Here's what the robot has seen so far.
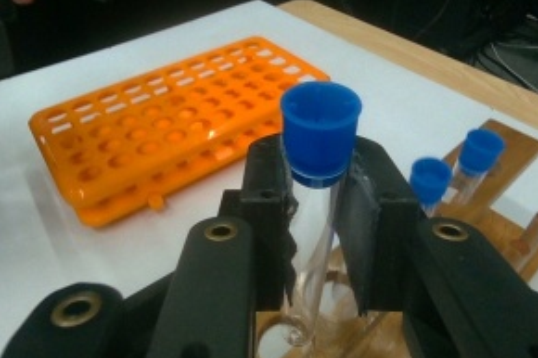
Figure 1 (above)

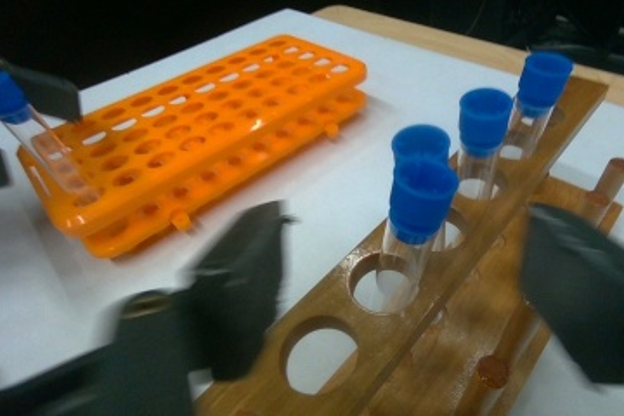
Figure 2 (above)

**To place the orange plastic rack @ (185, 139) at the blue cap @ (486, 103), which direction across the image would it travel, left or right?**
Right

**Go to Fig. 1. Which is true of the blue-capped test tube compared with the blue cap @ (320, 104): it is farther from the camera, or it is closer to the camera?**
Farther

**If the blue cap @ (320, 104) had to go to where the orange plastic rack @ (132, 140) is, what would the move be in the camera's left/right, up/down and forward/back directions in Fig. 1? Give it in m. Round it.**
Left: 0.12 m, then down: 0.00 m, then forward: 0.24 m

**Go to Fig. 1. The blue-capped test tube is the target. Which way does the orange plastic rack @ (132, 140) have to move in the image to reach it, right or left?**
Right

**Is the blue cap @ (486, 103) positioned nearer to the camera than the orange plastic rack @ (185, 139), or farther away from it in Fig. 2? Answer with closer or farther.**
Closer

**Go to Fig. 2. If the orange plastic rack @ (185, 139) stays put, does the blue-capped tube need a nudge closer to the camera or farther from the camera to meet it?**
Farther

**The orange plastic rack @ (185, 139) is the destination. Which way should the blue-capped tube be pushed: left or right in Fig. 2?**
Left

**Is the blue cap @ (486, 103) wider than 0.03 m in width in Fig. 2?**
No

